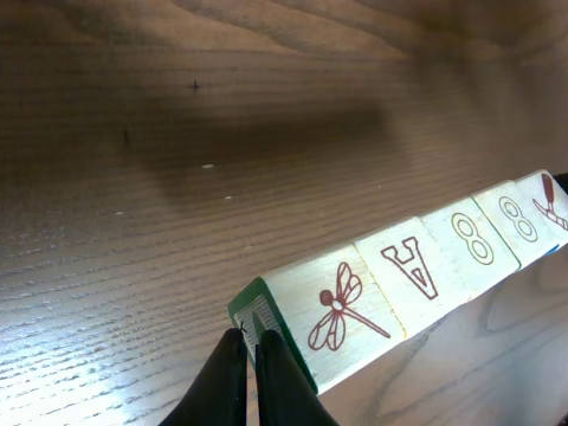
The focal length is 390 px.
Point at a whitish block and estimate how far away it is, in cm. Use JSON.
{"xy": [516, 219], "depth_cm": 14.6}
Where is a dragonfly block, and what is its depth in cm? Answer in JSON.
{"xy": [316, 299], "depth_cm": 9.9}
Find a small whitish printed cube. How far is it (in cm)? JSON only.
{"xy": [419, 282], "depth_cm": 11.5}
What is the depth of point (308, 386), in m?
0.065
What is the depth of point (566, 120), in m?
0.387
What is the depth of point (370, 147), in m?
0.232
